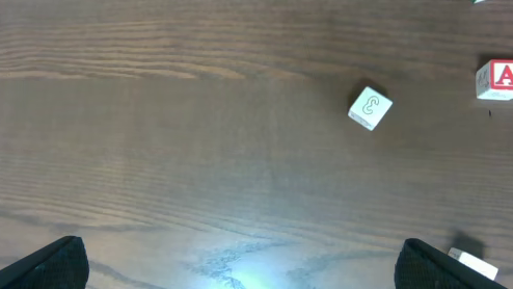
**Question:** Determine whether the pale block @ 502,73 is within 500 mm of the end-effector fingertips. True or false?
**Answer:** True

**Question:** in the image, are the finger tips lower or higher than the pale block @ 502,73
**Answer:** Lower

